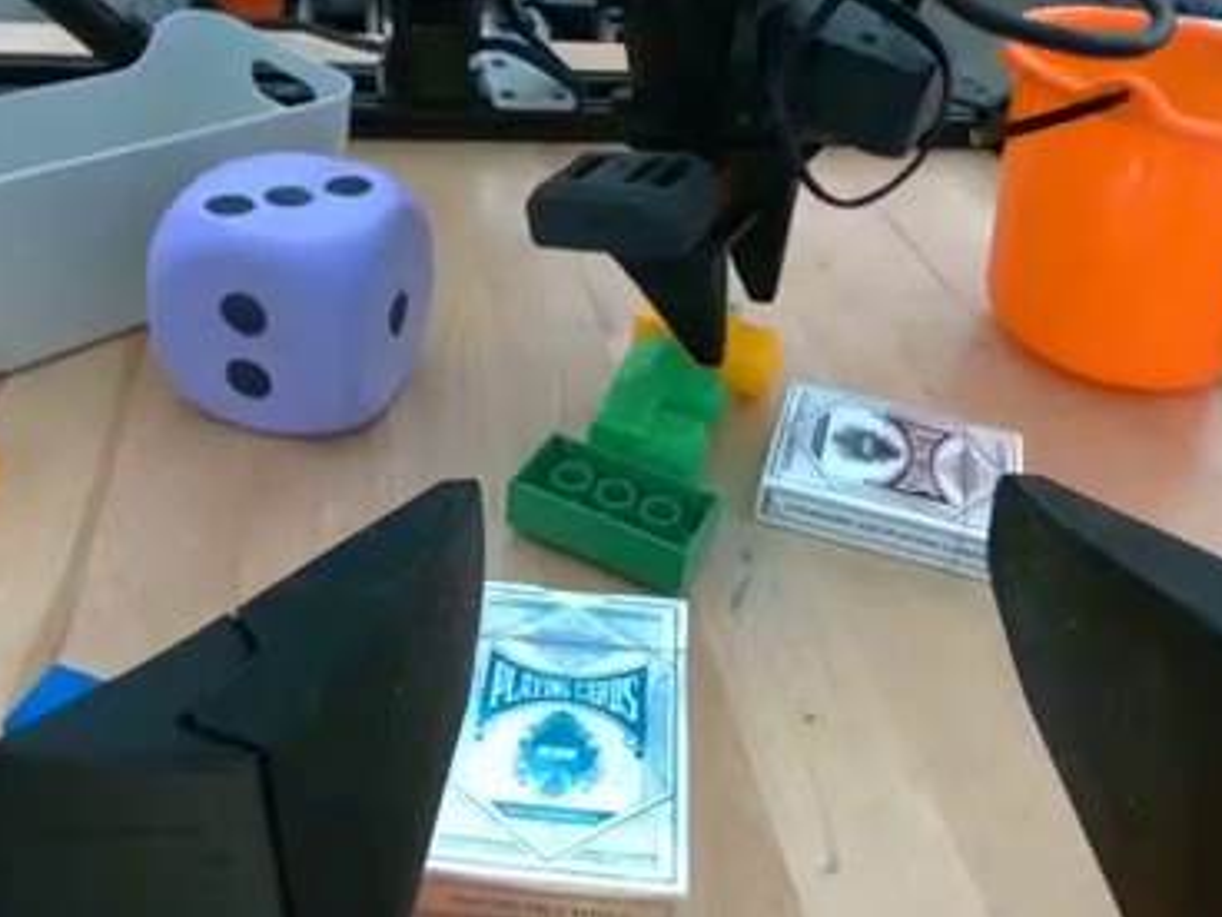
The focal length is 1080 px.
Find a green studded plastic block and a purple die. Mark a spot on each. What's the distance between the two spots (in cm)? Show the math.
Green studded plastic block: pixel (665, 400), depth ≈ 38.8 cm
Purple die: pixel (287, 284), depth ≈ 35.5 cm
Offset in the image plane ≈ 13.3 cm
Depth offset = 38.8 - 35.5 = 3.3 cm
Total distance = √(offset in the image plane² + depth offset²) = √(13.3² + 3.3²) = 13.7 cm
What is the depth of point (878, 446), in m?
0.39
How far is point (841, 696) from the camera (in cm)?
31.9
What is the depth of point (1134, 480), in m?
0.42
